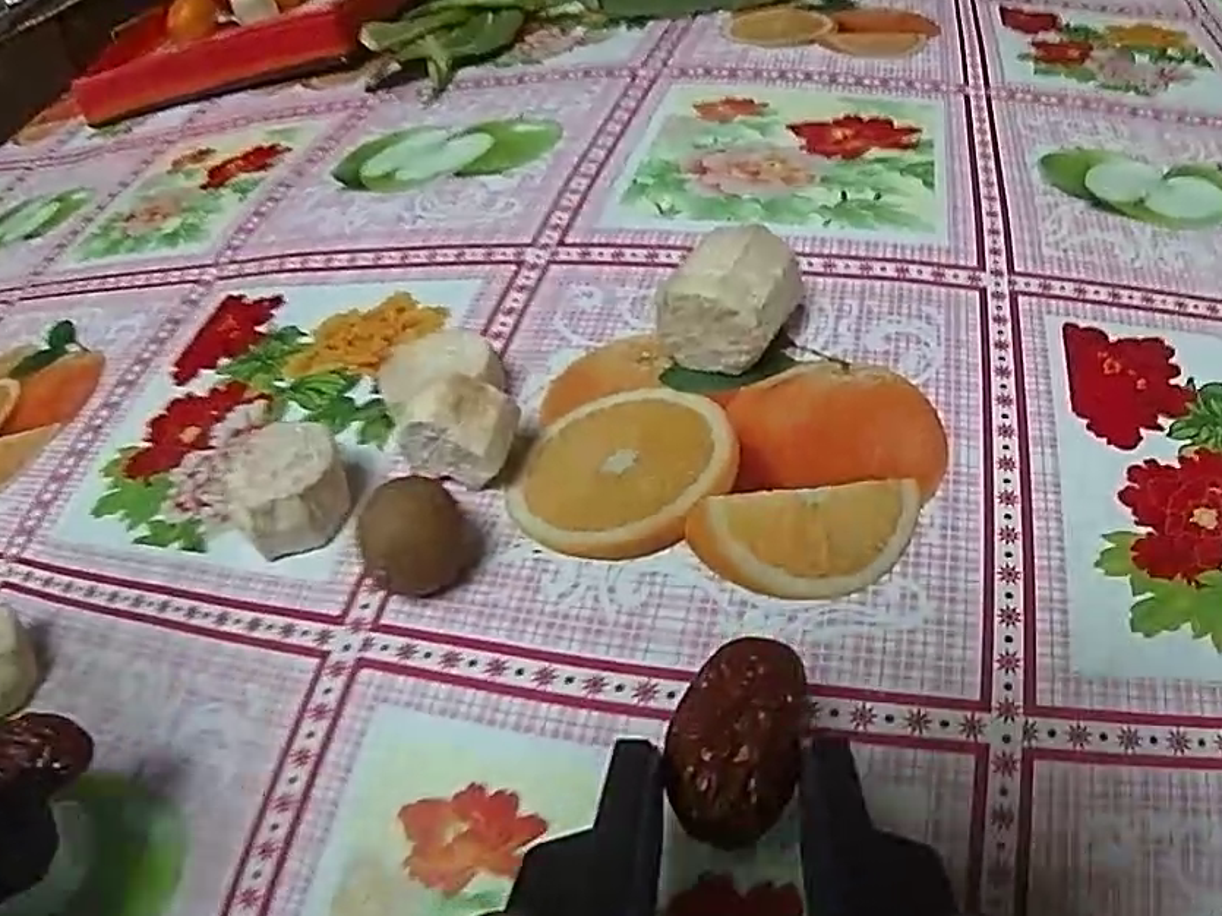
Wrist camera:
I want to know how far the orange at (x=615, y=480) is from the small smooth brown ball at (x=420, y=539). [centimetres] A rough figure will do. 4
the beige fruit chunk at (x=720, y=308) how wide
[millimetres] 25
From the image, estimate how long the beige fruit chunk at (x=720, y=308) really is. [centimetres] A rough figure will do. 4
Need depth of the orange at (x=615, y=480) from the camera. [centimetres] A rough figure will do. 18
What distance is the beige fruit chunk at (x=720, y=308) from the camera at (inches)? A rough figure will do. 7
